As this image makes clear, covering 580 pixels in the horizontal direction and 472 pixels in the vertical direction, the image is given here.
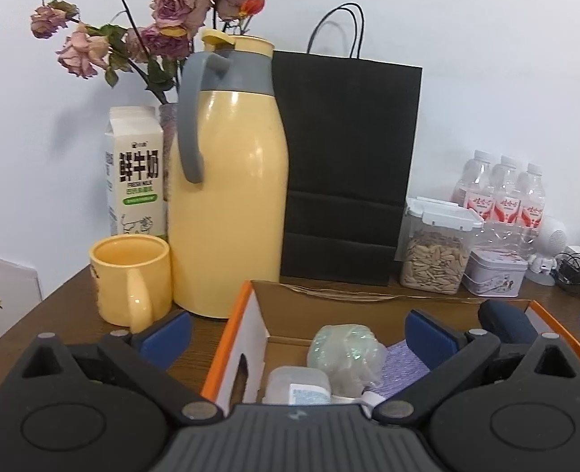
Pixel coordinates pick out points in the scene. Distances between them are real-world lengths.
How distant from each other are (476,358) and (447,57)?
23.21 inches

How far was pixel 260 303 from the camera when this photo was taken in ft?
1.081

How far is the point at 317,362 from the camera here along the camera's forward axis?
9.98 inches

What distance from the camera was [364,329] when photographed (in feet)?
0.858

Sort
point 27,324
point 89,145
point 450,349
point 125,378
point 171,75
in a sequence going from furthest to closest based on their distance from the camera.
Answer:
point 89,145
point 171,75
point 27,324
point 450,349
point 125,378

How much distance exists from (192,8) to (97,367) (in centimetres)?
39.6

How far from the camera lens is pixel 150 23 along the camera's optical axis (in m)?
0.500

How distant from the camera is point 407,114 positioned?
0.420 m

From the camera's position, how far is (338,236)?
489 mm

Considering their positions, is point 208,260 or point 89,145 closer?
point 208,260

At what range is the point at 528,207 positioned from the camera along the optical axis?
1.680 feet

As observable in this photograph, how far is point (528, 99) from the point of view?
19.42 inches

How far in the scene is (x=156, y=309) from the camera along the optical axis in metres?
0.346

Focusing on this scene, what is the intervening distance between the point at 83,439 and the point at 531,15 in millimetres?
807

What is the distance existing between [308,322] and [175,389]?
10.95 inches

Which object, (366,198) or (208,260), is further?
(366,198)

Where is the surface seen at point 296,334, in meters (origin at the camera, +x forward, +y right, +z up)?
(0.341, 0.006, -0.103)

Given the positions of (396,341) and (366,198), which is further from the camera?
(366,198)

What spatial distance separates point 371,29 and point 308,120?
0.225m

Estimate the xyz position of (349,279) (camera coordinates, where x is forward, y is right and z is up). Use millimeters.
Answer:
(504, 90, -66)

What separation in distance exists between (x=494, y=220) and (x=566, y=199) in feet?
0.793

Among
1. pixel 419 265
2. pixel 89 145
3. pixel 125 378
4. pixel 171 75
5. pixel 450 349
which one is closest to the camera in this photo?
pixel 125 378

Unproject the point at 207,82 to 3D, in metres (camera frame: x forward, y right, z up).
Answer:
(0.318, -0.087, 0.160)
